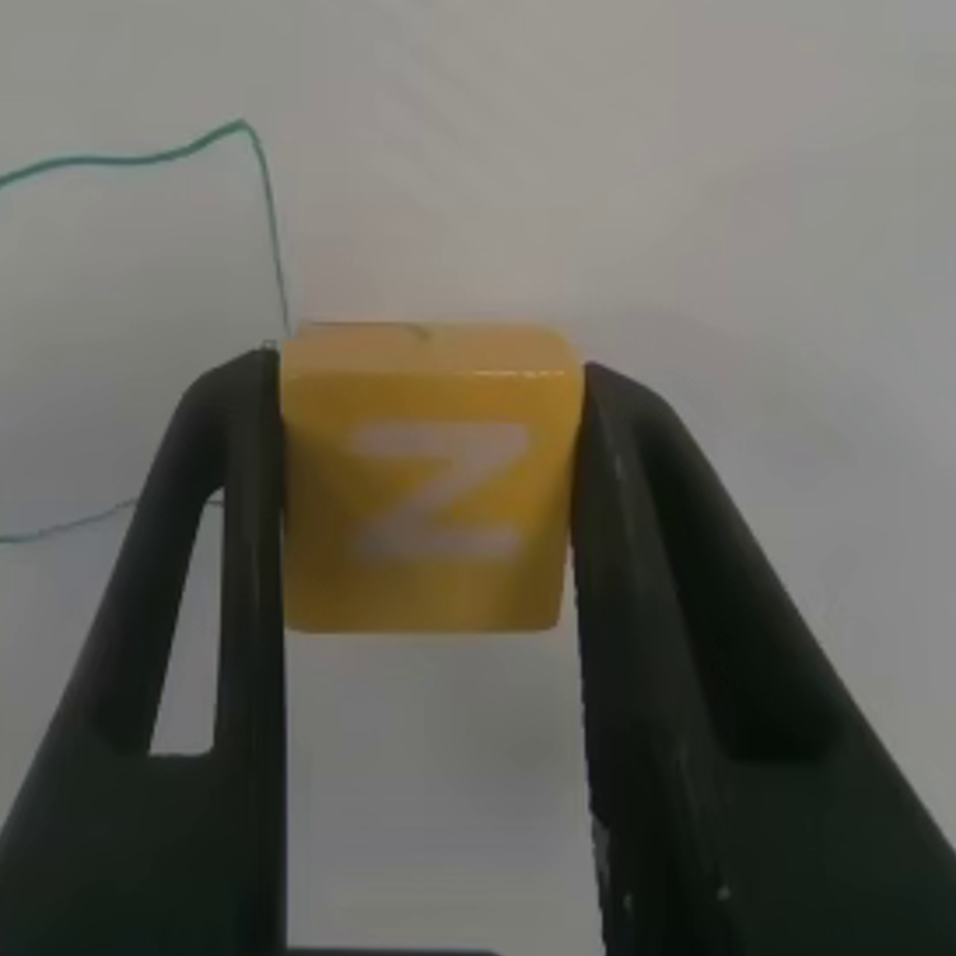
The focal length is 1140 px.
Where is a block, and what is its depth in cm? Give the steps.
Location: (428, 407)
Edges: (432, 327), (432, 628)
Size in pixels = 628 − 327 = 301 px
Physical size ≈ 3.3 cm
Depth = focal length × physical size ÷ size in pixels = 1140 × 3.3 ÷ 301 = 12.5 cm
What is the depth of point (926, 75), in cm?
13.9
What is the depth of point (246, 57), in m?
0.132
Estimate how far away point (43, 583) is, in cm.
16.0
